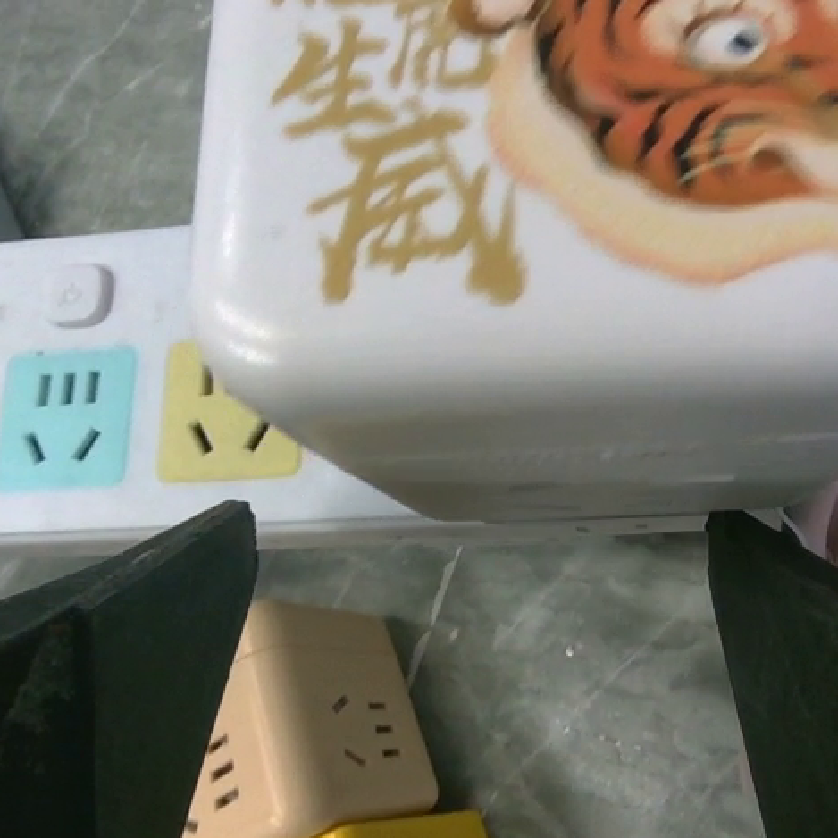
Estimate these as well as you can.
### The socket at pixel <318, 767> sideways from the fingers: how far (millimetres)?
About 38 mm left, I think.

